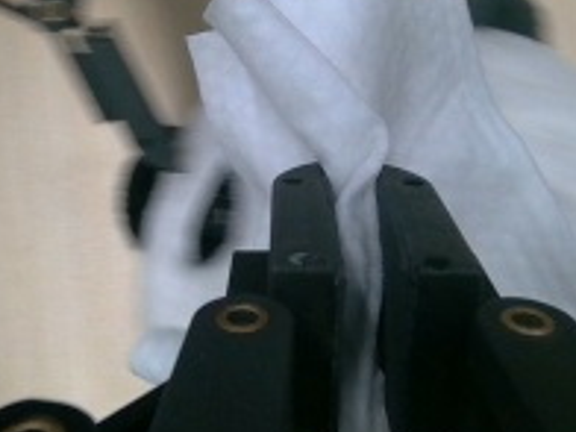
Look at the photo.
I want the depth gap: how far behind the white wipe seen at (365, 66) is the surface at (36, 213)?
108 mm
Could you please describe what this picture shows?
A black two-jawed gripper is pinching a piece of white cloth-like material above a light tan surface, with blurry dark mechanical parts in the background.
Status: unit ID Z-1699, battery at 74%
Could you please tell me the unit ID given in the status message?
It's Z-1699.
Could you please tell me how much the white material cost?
I'm sorry, but I can't tell its price from the photo.
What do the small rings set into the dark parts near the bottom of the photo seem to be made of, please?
They seem to be made of a brass-coloured metal.
